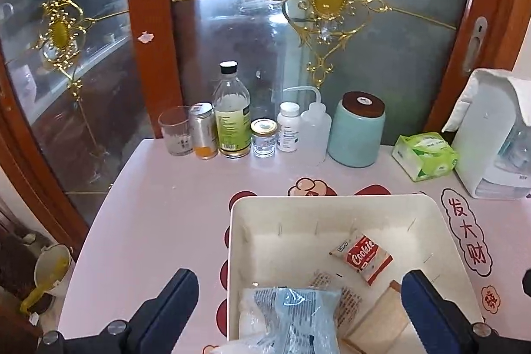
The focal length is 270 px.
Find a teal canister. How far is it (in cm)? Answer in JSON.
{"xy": [359, 117], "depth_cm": 47.6}
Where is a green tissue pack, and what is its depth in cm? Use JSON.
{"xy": [424, 157], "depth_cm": 51.2}
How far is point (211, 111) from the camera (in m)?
0.48
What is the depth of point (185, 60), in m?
0.47
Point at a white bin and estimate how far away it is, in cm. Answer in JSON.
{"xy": [282, 239], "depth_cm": 42.6}
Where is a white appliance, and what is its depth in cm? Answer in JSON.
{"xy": [514, 129], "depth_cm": 37.8}
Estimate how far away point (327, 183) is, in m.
0.53
